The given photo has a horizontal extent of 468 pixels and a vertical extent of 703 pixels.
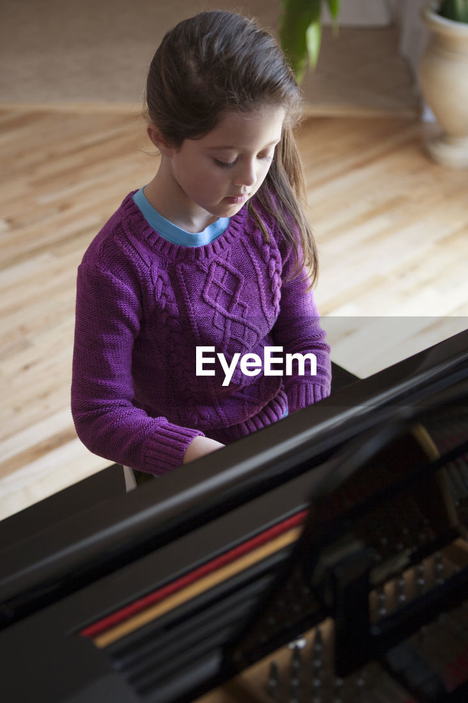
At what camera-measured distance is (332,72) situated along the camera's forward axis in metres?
3.73

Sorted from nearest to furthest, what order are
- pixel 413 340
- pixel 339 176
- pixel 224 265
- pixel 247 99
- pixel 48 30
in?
pixel 247 99, pixel 224 265, pixel 413 340, pixel 339 176, pixel 48 30

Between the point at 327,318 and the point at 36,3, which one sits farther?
the point at 36,3

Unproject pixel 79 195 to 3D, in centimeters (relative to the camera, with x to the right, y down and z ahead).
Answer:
(-56, -57, 294)

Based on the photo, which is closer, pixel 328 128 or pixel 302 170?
pixel 302 170

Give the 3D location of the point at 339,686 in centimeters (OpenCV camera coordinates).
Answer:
(8, 26, 63)

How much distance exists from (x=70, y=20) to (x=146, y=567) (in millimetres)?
4349

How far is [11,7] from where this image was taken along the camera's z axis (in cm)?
454

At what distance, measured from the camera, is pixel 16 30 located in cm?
423

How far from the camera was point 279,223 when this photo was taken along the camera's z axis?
1108 millimetres

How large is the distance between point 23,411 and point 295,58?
1435 mm

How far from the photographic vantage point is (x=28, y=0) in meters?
4.63

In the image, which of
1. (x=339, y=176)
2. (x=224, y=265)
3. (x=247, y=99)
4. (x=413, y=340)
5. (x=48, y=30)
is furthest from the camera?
(x=48, y=30)

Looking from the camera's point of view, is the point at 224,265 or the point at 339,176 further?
the point at 339,176

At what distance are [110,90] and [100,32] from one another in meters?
0.78

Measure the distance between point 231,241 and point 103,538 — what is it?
572 mm

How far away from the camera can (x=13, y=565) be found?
0.56 meters

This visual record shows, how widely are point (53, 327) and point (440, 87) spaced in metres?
1.65

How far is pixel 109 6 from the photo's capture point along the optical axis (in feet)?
15.0

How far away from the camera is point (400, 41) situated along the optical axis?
400cm

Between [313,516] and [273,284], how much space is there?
55 centimetres

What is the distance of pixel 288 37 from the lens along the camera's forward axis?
8.55 ft

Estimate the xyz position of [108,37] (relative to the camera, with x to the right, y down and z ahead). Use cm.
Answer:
(-64, -161, 415)
